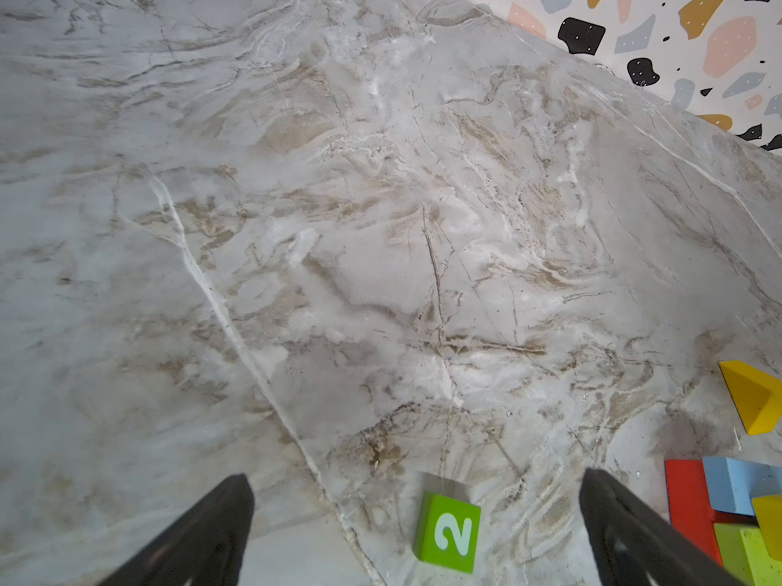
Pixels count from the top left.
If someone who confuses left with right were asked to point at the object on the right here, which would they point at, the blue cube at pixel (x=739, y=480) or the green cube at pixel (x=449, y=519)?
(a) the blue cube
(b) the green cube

b

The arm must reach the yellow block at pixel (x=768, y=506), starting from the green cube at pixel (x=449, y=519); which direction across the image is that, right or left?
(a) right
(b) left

a

